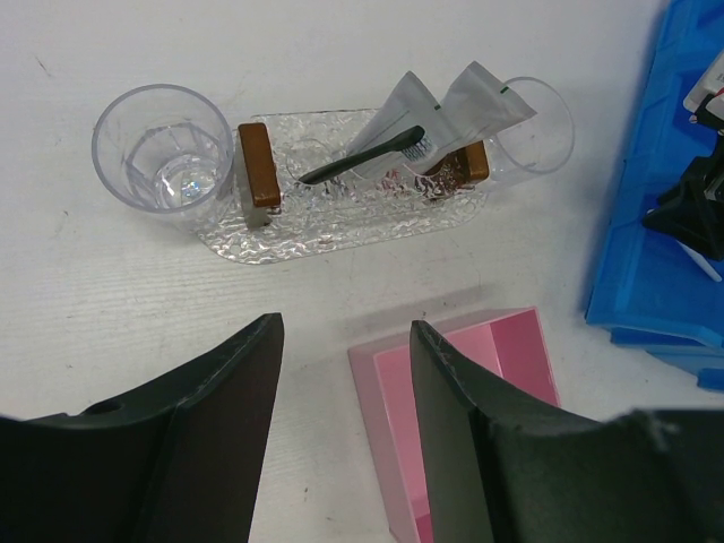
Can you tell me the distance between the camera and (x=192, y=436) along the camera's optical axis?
0.245 ft

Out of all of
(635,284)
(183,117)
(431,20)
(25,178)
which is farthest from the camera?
(635,284)

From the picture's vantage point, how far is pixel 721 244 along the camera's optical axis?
0.359 meters

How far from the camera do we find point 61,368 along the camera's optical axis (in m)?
0.324

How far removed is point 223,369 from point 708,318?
2.026 feet

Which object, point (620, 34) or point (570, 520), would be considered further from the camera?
point (620, 34)

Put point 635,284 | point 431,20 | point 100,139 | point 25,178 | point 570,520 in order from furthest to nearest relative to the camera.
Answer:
point 635,284 > point 431,20 > point 25,178 > point 100,139 > point 570,520

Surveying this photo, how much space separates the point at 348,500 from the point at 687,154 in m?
0.563

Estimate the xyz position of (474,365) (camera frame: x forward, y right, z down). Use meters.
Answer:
(0.100, 0.026, 0.020)

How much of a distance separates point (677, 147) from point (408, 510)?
531 mm

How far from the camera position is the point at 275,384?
142 millimetres

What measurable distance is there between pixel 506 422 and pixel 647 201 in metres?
0.470

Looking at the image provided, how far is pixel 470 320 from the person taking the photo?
0.387 meters

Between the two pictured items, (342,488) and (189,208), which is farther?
(342,488)

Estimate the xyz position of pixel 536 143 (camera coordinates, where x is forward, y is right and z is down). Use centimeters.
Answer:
(40.2, 16.1, -12.1)

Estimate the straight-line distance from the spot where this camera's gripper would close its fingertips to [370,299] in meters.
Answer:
0.254

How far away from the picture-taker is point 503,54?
18.84 inches

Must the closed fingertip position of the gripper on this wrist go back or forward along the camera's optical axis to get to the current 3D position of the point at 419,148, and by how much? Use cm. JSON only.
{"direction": "forward", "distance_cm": 6.8}

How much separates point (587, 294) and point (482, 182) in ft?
0.645

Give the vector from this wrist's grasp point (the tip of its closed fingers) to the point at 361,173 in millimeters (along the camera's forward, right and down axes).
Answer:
(180, 6, -93)

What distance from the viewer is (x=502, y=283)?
0.446 metres

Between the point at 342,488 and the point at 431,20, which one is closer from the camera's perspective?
the point at 342,488

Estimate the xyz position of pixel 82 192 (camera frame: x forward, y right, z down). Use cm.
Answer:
(34.0, -21.4, -6.5)

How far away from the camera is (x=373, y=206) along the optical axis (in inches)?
16.02

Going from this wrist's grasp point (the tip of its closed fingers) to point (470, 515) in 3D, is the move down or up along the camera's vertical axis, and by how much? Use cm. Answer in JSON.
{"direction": "down", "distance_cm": 2.0}

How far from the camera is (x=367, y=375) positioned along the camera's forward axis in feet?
1.140

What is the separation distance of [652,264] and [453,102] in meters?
0.372
